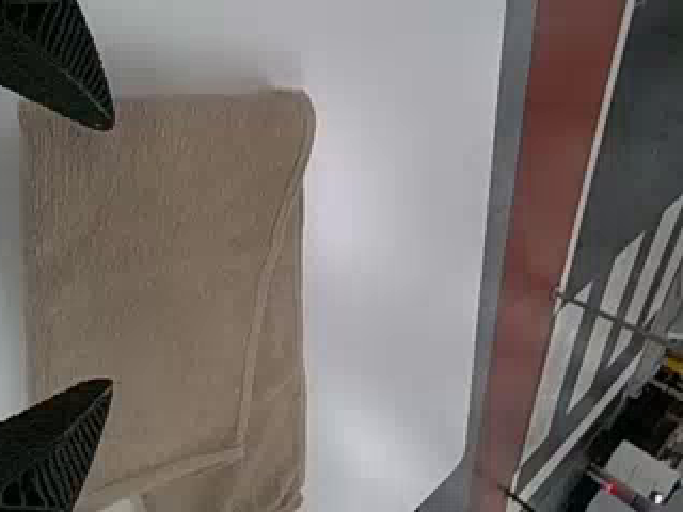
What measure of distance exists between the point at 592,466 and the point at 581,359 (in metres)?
4.068

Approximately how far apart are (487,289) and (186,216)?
8.451 feet

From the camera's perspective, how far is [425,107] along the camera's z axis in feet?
1.399

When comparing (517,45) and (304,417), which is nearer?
(304,417)

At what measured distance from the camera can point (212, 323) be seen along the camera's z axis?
33.4cm

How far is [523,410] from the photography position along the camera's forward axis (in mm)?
4131

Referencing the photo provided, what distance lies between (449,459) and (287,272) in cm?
65.7

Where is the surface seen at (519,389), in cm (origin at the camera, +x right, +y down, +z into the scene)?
(141.1, 106.4, 380.8)

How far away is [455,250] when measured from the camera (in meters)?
0.566

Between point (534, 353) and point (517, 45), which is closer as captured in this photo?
point (517, 45)

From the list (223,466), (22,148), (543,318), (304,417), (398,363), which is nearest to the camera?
(22,148)

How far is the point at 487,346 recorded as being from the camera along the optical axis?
9.915 ft

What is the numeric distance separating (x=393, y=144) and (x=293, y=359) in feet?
0.691

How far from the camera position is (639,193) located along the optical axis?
384.4 cm

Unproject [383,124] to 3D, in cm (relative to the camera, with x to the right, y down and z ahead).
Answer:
(3.5, -11.2, 39.8)

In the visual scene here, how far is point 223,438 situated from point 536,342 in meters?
3.647

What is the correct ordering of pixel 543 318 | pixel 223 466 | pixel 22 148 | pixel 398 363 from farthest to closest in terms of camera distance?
pixel 543 318 > pixel 398 363 > pixel 223 466 > pixel 22 148

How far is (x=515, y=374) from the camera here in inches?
142.23

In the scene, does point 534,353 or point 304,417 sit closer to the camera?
point 304,417

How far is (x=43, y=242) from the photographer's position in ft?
0.770

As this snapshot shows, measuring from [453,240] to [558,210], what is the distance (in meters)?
2.654

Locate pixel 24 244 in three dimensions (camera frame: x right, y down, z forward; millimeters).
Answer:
(-171, -6, 234)

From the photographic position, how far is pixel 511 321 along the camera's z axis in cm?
311.9
